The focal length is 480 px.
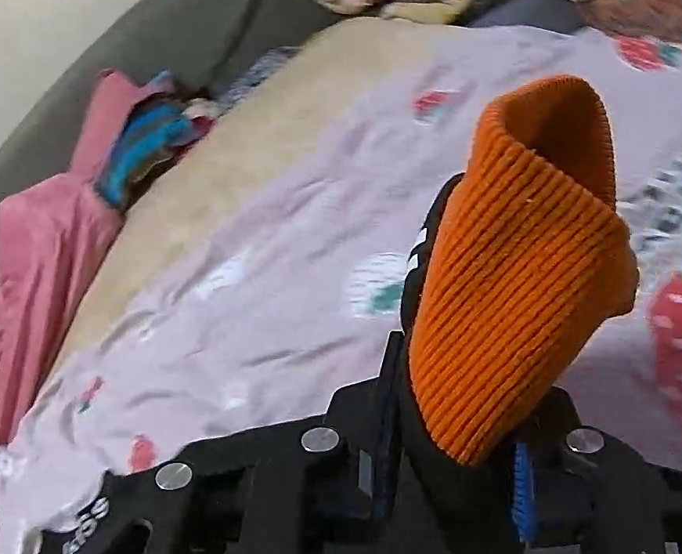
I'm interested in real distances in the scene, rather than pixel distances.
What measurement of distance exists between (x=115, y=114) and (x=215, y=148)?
2.017ft

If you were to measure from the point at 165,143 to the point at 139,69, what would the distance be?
1.636 feet

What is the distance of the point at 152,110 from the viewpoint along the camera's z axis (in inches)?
60.70

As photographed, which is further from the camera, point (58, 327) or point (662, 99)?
point (58, 327)

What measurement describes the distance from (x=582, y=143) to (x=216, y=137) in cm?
141.0

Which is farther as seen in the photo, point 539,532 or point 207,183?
point 207,183

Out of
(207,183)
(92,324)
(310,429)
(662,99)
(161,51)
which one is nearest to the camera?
(310,429)

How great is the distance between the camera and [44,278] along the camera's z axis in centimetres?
110.0

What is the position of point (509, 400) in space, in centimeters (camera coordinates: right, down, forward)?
(2.7, 2.1, 7.3)

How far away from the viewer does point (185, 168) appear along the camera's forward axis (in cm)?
135.6

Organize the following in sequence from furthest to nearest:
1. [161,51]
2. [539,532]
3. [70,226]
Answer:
[161,51] > [70,226] > [539,532]

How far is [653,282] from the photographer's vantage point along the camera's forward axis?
198 mm

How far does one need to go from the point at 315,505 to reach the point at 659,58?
1.303 ft

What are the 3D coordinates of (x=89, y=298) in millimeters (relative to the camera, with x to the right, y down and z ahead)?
(-639, 68, 1093)

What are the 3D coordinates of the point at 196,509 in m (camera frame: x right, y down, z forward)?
(-0.025, 0.037, 0.069)

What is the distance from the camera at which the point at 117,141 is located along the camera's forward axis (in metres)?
1.513

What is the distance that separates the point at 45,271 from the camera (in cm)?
111.3

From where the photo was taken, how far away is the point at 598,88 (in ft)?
1.068

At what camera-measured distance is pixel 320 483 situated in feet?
0.243

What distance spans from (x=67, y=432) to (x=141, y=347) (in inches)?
7.16

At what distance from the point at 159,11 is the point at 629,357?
6.831 ft

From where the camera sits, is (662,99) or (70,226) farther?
(70,226)

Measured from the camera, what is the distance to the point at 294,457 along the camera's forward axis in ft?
0.250
